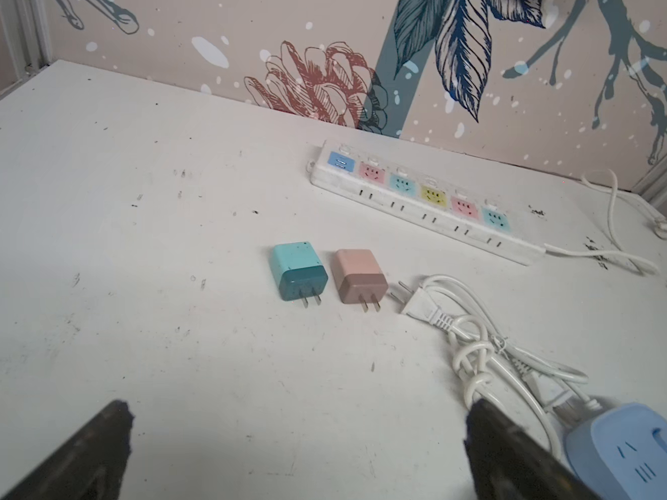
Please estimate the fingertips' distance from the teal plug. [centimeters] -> 20.5 centimetres
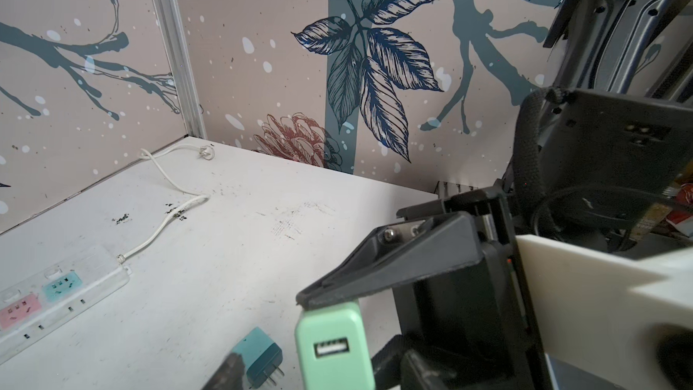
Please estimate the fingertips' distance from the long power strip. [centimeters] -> 39.6 centimetres
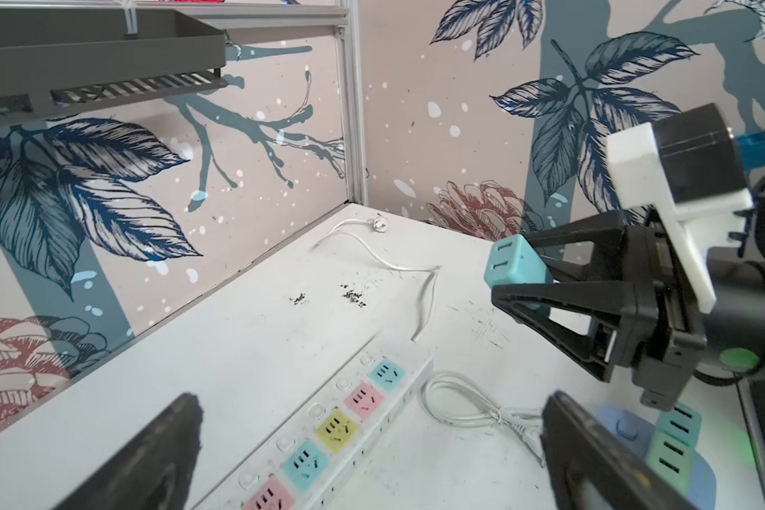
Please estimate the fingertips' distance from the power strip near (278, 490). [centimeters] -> 30.9 centimetres
